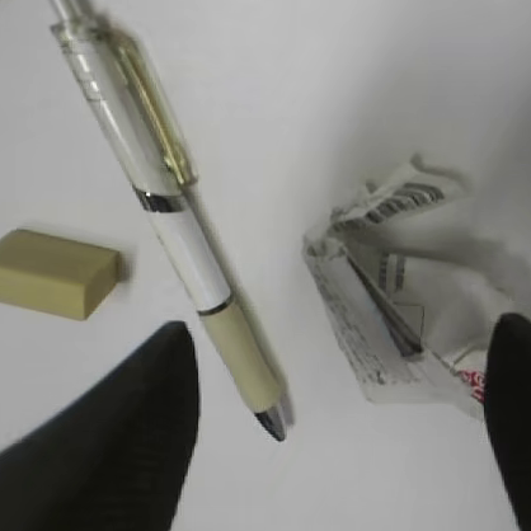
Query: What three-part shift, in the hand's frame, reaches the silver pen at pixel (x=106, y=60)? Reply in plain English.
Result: It needs 5.6 cm to the left, 4.9 cm up and 5.6 cm forward.
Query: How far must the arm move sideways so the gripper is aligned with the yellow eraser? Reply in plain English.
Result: 7.9 cm to the left to line up with the yellow eraser.
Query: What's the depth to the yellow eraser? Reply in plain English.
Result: Around 17.0 cm.
